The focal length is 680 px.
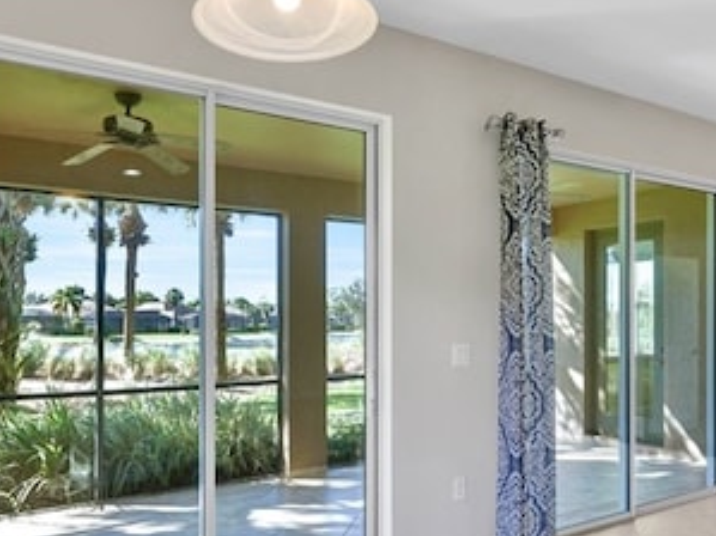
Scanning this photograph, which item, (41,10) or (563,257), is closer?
(41,10)

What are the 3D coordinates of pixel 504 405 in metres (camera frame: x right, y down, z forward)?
(0.80, 0.77, 3.65)

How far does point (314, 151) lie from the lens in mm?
3544

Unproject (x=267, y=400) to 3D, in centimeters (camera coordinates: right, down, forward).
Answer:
(-45, 67, 332)

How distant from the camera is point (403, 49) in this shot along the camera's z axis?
3.62 m

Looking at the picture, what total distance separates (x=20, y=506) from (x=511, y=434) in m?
2.41

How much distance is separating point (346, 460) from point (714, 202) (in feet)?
12.3

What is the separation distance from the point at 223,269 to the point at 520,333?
163 centimetres

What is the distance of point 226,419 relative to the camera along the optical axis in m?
3.16

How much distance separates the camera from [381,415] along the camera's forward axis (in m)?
3.46

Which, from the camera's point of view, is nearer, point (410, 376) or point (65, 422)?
point (65, 422)

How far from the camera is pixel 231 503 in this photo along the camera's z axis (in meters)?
3.19

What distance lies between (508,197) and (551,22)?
34.8 inches

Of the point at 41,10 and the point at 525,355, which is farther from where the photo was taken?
the point at 525,355

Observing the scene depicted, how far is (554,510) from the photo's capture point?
3707 millimetres

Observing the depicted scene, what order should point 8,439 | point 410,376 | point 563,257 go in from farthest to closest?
point 563,257
point 410,376
point 8,439

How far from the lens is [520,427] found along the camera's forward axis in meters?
3.61

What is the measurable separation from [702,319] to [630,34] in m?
2.65

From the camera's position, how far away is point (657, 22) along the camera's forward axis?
11.6 feet

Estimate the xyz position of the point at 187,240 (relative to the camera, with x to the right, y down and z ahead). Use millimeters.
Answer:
(-762, -110, 3064)

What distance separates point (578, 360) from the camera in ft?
14.8

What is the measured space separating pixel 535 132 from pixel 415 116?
0.71m

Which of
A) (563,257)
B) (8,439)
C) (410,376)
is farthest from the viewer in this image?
(563,257)
